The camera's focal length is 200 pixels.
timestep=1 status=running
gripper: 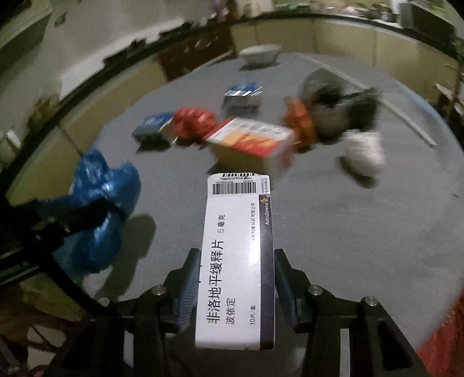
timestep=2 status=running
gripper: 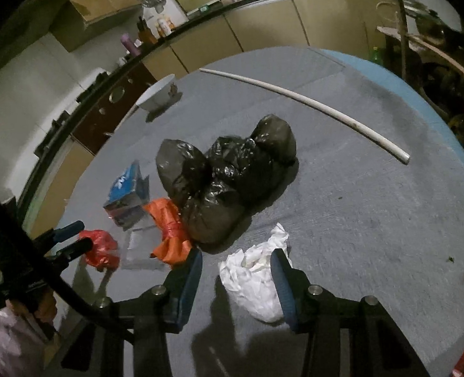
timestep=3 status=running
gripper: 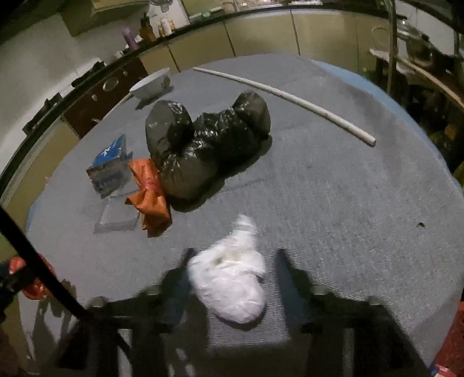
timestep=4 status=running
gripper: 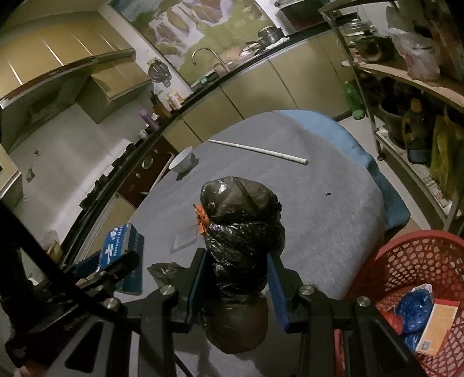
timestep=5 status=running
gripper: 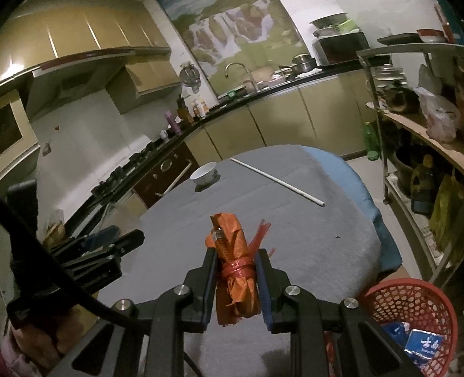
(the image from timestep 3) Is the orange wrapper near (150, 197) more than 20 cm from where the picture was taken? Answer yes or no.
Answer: No.
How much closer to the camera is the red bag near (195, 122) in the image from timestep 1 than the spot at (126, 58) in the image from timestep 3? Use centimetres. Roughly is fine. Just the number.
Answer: 45
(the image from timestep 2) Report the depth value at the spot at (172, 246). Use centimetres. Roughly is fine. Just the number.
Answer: 15
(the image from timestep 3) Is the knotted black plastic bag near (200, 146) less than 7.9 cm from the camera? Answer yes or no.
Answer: No.
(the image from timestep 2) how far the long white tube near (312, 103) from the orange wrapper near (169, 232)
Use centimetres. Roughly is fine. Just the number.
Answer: 22
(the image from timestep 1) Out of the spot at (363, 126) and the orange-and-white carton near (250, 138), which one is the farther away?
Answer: spot at (363, 126)
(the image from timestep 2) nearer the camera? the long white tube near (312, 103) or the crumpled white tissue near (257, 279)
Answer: crumpled white tissue
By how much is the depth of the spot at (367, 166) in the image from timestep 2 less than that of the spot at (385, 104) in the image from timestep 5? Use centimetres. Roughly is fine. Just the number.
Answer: 53
